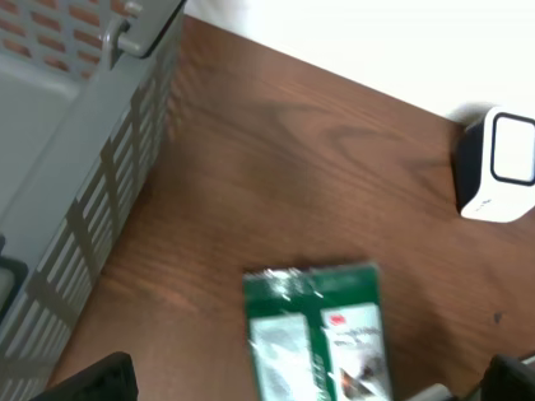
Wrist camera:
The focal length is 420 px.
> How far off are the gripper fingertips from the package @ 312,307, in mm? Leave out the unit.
327
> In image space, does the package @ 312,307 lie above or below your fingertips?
above
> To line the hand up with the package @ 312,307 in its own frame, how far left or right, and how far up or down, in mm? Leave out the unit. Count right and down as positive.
[6, 182]
